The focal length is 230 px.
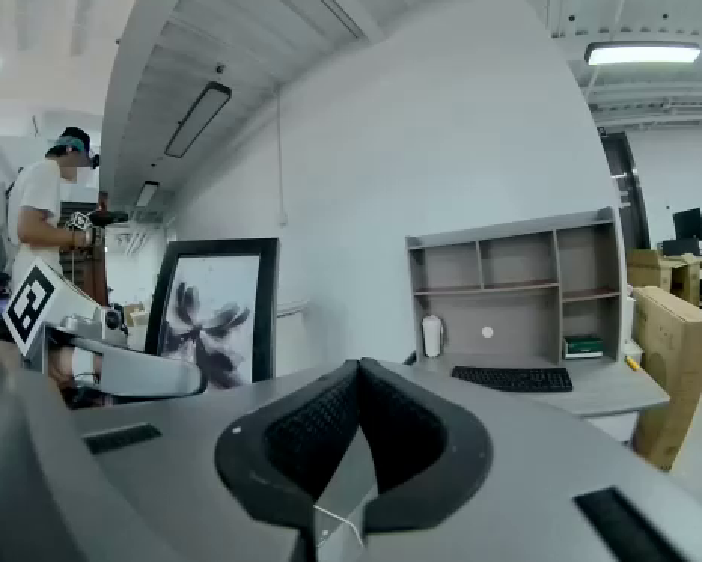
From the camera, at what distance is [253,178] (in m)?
1.907

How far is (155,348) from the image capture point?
0.163m

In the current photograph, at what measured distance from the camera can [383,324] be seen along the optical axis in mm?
1297

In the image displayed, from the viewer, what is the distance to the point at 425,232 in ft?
3.587

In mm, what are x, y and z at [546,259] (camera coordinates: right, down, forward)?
(833, -64, 789)

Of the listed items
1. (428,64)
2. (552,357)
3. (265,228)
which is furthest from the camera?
(265,228)

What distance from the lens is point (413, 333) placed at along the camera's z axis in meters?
1.198

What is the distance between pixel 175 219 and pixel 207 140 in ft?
6.702

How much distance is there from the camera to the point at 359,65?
1.151m

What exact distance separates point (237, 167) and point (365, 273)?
1883 millimetres

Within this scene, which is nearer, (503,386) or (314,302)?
(503,386)

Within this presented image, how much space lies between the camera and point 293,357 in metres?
1.273

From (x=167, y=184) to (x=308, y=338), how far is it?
3884 mm

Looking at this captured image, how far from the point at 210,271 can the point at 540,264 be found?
1.124 meters

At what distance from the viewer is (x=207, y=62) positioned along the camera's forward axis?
1.161m

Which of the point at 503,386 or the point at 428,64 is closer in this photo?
the point at 503,386

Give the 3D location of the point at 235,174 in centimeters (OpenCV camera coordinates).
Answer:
(-124.7, -111.0, 211.3)

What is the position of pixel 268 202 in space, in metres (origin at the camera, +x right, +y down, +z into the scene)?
(-0.704, -0.652, 1.795)

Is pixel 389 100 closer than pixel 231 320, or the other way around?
pixel 231 320

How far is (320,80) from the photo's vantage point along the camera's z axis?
1355 millimetres

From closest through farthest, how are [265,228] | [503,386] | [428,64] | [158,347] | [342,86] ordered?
1. [158,347]
2. [503,386]
3. [428,64]
4. [342,86]
5. [265,228]

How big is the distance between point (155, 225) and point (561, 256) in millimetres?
6660

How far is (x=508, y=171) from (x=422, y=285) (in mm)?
691
